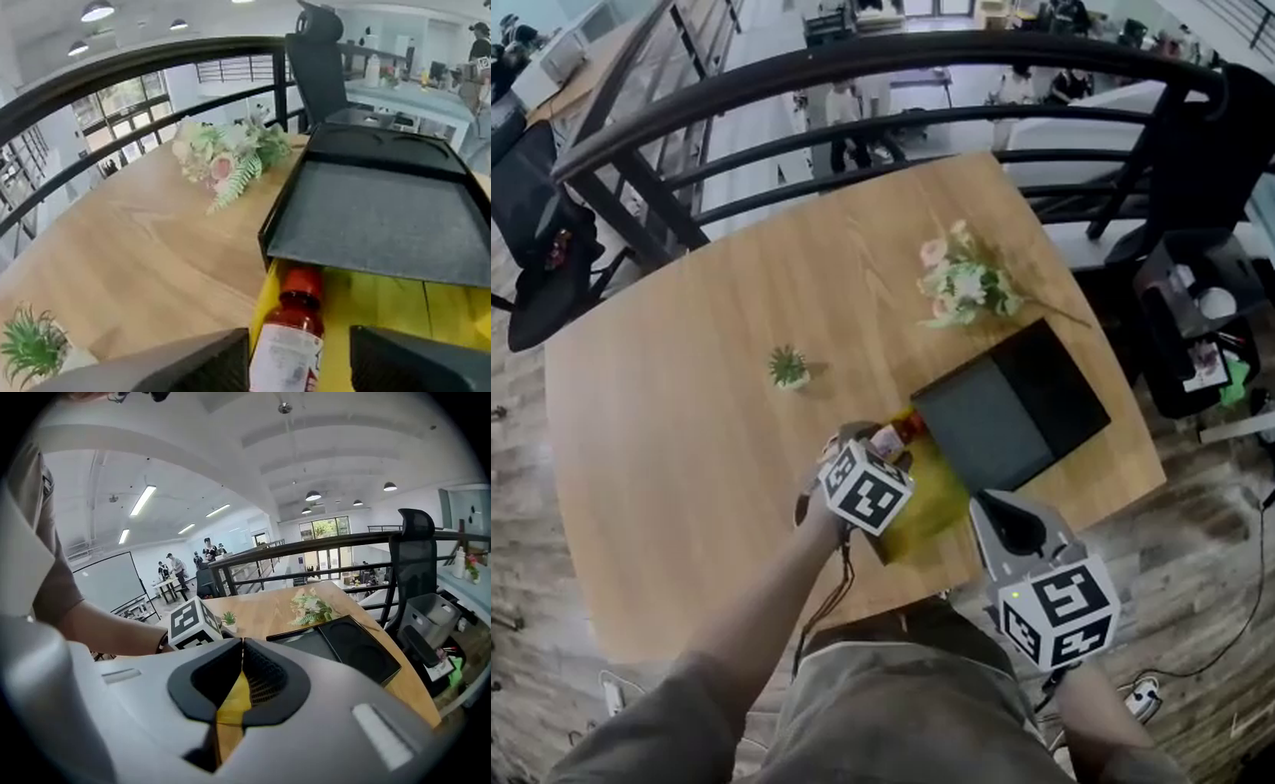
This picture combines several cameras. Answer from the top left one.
Q1. Give the depth of the small bottle located at (284,350) relative to the camera.
A1. ~4.0 inches

Q2. depth check: the point at (367,114) beyond the yellow box located at (427,311)? Reply YES or NO.
A2. YES

Q3. The point at (224,64): how much farther than the point at (157,281)?
A3. ~257.7 inches

Q4. Could you estimate how far the point at (173,273) is from the camera?
A4. ~9.1 inches

Q5. Which is the closer of the two, the point at (337,204) or the point at (466,118)?
A5. the point at (337,204)

Q6. Now find how far the small bottle located at (284,350) is from the yellow box located at (427,311).
A6. ~5.3 inches

Q7. How far is the point at (448,154) from where the picture was taken?
A7. ~7.5 inches

